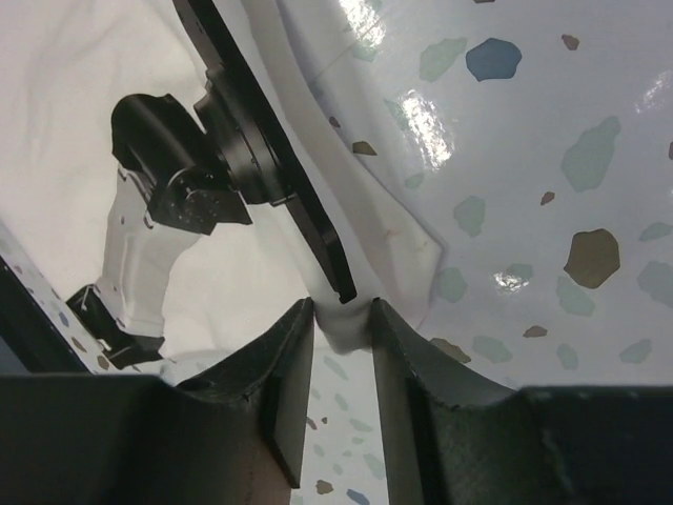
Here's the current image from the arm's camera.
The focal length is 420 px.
### Give me the difference in range between the surface at (236, 263) and the surface at (150, 77), the first being farther.
3.0 centimetres

### Give me the difference in range between the surface at (75, 245) and the surface at (633, 26), the first being farther.
10.6 centimetres

### Give me the difference in range between the surface at (69, 188) and the surface at (407, 46), the first being farther.
6.0 centimetres

### Depth of the surface at (536, 337) from the viewer?
15.6 centimetres

